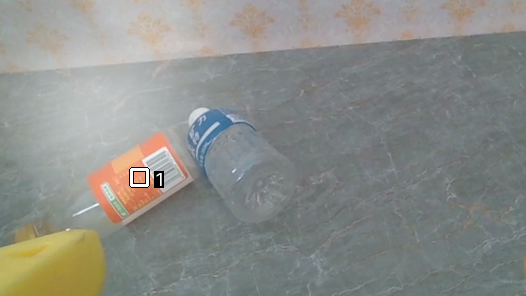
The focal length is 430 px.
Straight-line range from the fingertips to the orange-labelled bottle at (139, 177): 0.327 meters.
